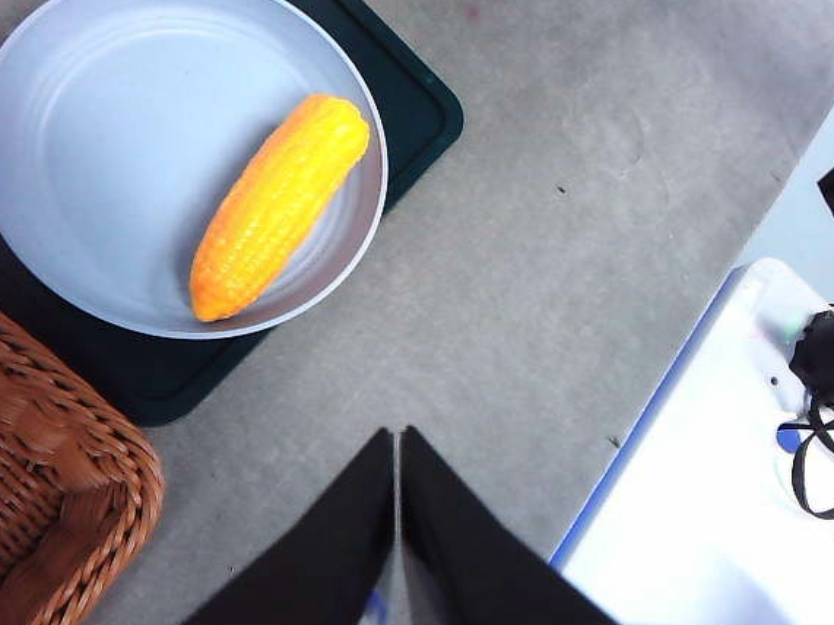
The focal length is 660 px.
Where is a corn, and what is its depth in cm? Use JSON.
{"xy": [268, 212], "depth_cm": 32.5}
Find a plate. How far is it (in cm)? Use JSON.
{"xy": [129, 101], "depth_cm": 36.4}
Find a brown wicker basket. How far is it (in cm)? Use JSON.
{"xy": [41, 482], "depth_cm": 30.2}
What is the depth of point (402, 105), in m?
0.418
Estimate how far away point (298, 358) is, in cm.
36.2
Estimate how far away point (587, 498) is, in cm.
39.4
